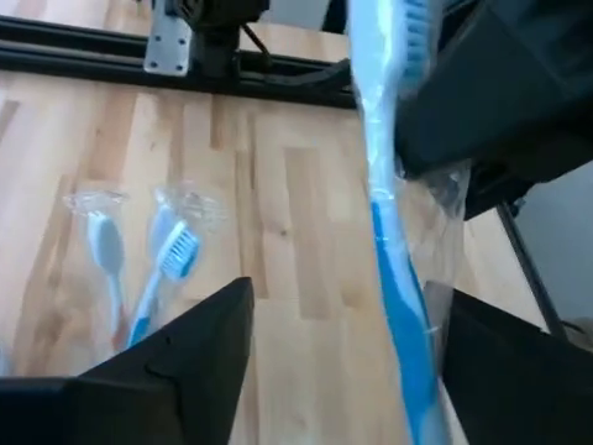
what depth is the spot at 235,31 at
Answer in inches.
Approximately 18 in.
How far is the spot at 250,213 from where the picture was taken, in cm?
Its depth is about 42 cm.
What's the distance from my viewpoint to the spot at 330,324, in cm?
Roughly 37 cm.
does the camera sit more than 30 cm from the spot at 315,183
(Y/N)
Y.
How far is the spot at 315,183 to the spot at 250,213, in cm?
Around 9 cm.
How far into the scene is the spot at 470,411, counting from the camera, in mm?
Estimated at 82 mm.
